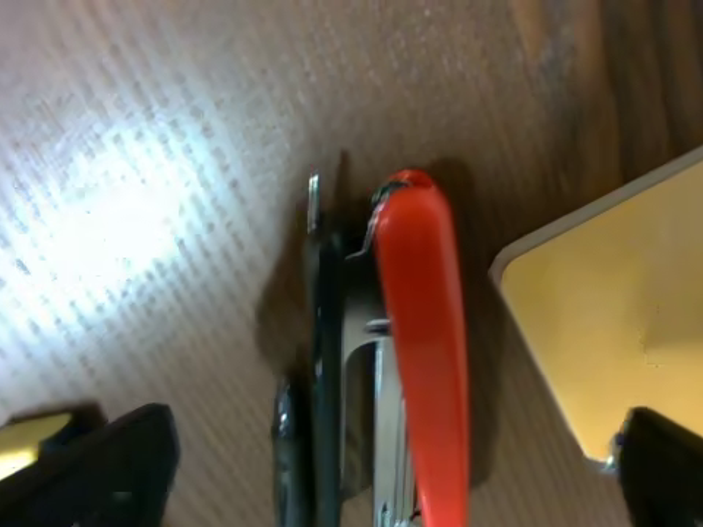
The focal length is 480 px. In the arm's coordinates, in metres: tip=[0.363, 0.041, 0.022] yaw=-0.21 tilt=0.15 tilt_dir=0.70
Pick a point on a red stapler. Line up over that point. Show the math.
Red stapler: at (419, 337)
Where the gripper would land: (383, 388)
Offset right in the image ≈ 0.007 m
Offset up in the image ≈ 0.015 m
Image right, in the arm's axes = (cos(yaw), sin(yaw)) = (cos(-0.21), sin(-0.21)) = (0.978, -0.208)
Image up, in the arm's axes = (-sin(yaw), cos(yaw)) = (0.208, 0.978)
Move = offset right × image right + offset up × image up = 0.007 × (0.978, -0.208) + 0.015 × (0.208, 0.978) = (0.010, 0.013) m
New position = tip + move = (0.363, 0.041) + (0.010, 0.013) = (0.373, 0.054) m
Distance to move = √(0.010² + 0.013²) = 0.016 m
Lined up before moving (within 0.02 m)? 0.016 < 0.02, so yes
